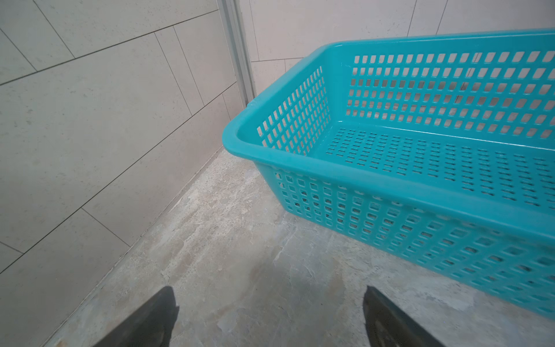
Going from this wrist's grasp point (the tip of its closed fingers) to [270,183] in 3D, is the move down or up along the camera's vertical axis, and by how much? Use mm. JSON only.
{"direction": "up", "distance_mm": 49}

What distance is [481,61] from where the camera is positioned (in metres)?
0.210

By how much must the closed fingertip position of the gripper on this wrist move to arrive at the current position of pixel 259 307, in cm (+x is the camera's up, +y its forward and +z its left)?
(-4.8, 6.6, 0.9)

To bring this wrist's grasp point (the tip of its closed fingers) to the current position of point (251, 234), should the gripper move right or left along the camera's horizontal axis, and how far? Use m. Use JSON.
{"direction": "left", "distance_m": 0.020}

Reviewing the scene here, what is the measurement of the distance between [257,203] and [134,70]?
221 millimetres

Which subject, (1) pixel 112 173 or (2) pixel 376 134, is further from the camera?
(2) pixel 376 134

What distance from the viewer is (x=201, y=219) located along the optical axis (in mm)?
239

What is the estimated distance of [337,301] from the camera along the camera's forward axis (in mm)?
153

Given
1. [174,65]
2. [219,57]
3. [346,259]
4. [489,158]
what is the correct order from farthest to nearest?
[219,57] > [174,65] > [489,158] > [346,259]

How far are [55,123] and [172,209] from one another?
0.141 m

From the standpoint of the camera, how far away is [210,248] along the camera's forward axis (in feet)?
0.684

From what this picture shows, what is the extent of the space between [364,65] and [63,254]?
430 mm

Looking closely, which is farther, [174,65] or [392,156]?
[174,65]

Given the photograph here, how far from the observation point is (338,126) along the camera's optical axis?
32.3 cm

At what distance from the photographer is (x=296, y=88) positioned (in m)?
0.227

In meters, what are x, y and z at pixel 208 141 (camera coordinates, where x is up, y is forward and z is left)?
(0.073, 0.371, 0.118)

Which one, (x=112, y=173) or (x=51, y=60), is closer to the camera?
(x=51, y=60)

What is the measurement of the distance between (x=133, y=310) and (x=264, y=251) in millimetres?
129

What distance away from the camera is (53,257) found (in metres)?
0.211

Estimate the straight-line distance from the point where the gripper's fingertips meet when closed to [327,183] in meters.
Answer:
0.072

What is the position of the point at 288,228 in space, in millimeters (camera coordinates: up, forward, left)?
(-47, 206, -20)

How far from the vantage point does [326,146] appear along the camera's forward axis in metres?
0.294

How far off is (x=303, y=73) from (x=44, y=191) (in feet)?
0.987

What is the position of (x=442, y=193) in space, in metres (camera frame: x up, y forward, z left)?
(-0.005, 0.093, -0.083)

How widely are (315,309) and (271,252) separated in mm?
60

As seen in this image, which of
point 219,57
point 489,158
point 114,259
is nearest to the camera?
point 489,158

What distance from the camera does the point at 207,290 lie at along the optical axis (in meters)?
0.179
